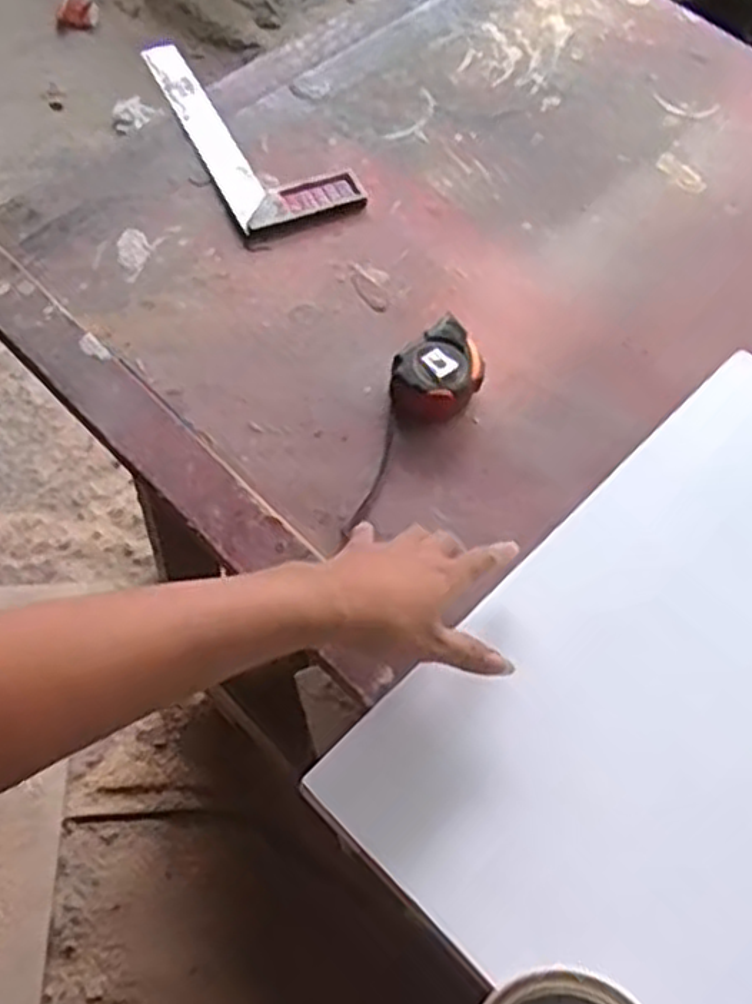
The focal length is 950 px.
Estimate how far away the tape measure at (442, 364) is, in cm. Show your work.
Endpoints: (392, 412), (474, 343)
Physical size ~ 8.8 cm
Size in pixels = sqrt((474 - 392)**2 + (412 - 343)**2) = 107 px
Distance from the camera = focal length * physical size / size in pixels = 950 * 8.8 / 107 = 78.1 cm
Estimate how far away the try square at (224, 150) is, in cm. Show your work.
Endpoints: (141, 51), (360, 207)
Physical size ~ 26.6 cm
Size in pixels = sqrt((360 - 141)**2 + (207 - 51)**2) = 269 px
Distance from the camera = focal length * physical size / size in pixels = 950 * 26.6 / 269 = 93.9 cm
